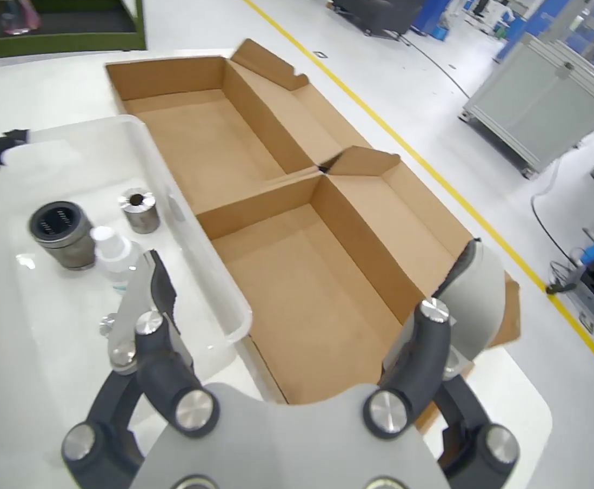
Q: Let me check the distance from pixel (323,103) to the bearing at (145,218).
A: About 50.9 cm apart.
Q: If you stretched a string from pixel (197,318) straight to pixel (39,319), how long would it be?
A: Straight line: 16.2 cm.
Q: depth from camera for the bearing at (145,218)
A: That's 32.0 cm.
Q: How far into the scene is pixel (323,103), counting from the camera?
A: Roughly 62.5 cm from the viewpoint.
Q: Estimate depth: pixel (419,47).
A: Its depth is about 337.5 cm.
